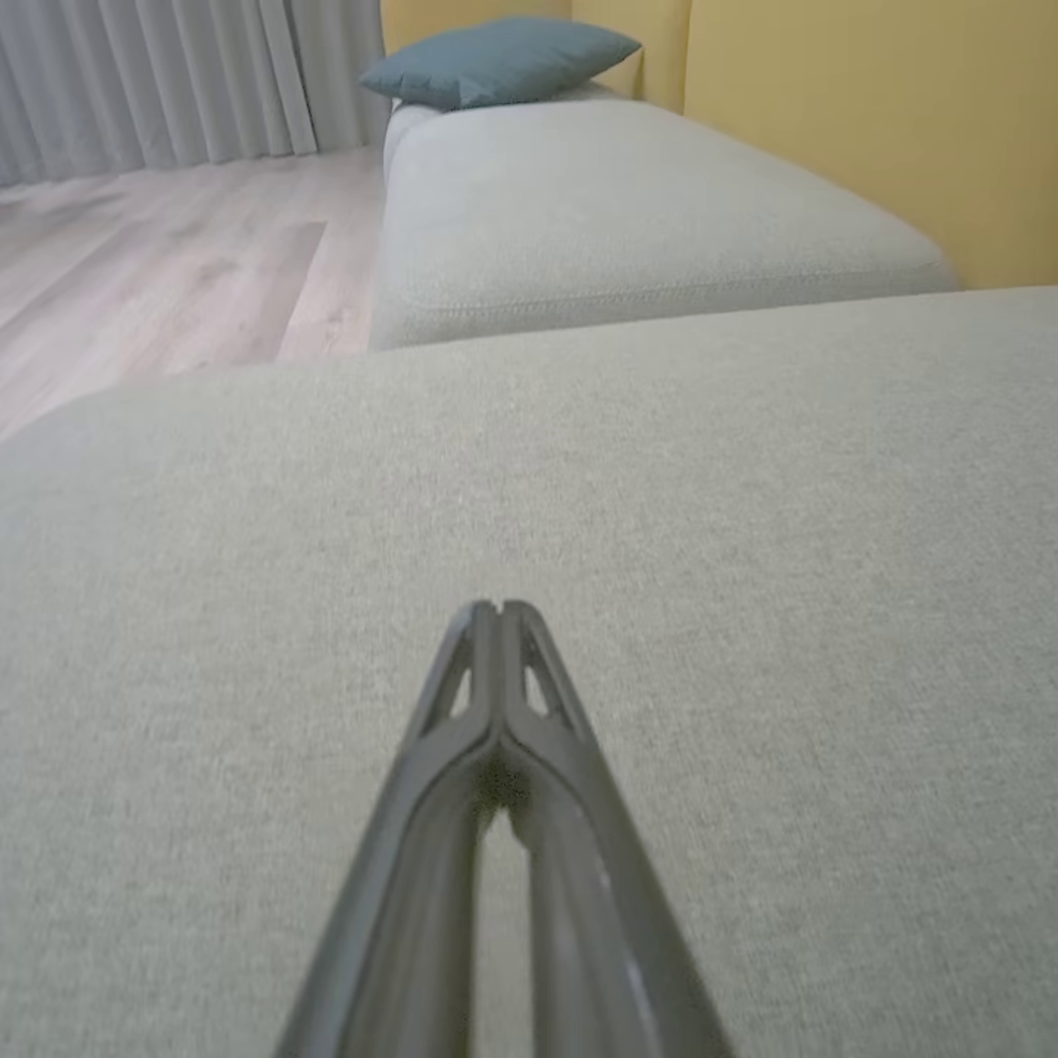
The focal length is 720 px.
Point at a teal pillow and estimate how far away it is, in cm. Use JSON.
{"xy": [512, 60], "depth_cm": 149.8}
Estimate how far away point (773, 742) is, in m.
0.21
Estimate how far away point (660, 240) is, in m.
0.67
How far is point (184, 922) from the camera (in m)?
0.19
